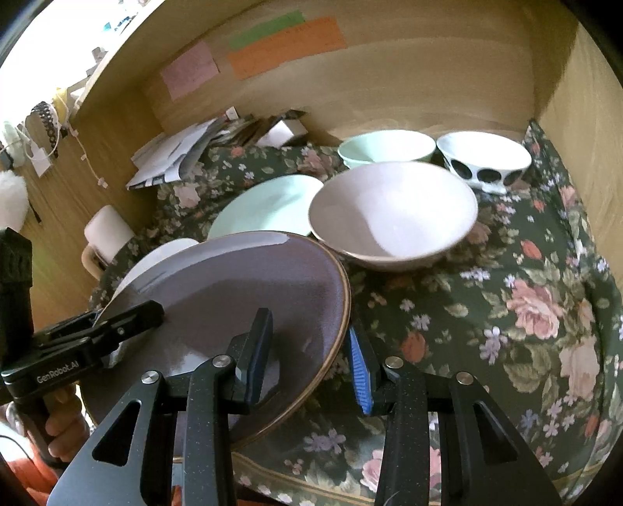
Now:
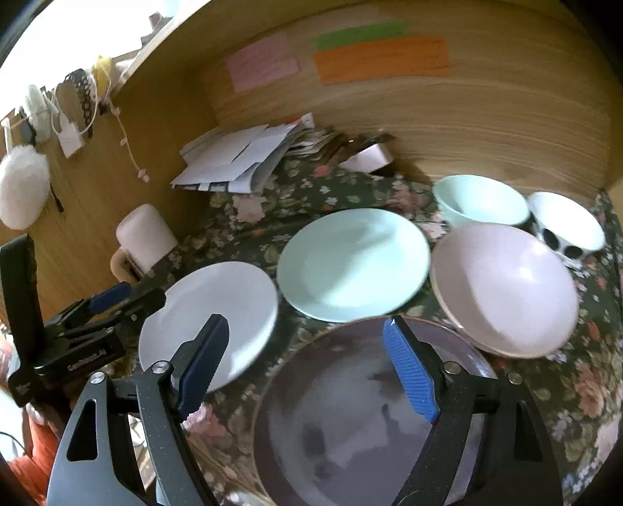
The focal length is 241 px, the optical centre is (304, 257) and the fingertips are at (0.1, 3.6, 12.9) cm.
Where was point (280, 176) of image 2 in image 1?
[205, 163]
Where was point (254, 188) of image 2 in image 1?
[183, 175]
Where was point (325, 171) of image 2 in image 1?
[240, 151]
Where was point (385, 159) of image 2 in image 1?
[292, 131]
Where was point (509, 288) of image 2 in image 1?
[403, 213]
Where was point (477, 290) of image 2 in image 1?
[369, 221]
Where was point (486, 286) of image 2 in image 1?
[378, 216]
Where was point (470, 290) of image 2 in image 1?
[362, 223]
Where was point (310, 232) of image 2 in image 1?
[235, 205]
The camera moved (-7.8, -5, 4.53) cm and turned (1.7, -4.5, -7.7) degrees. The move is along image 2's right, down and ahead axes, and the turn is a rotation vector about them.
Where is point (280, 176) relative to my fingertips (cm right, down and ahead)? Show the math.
Match in image 1: (205, 163)
Lens distortion: too large to triangulate
Depth by eye: about 32.0 cm
Right of the camera: about -3.4 cm
Down from the camera: about -11.2 cm
Offset = (right, down, depth) - fingertips = (-3.4, -11.2, 32.0) - (0.1, 3.6, 12.9) = (-3.5, -14.8, 19.1) cm
Between the fingers? no
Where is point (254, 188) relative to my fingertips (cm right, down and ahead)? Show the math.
Match in image 1: (183, 175)
Lens distortion: too large to triangulate
Depth by eye: about 28.5 cm
Right of the camera: about -6.2 cm
Down from the camera: about -8.6 cm
Offset = (right, down, depth) - fingertips = (-6.2, -8.6, 28.5) - (0.1, 3.6, 12.9) = (-6.3, -12.2, 15.6) cm
Between the fingers? no
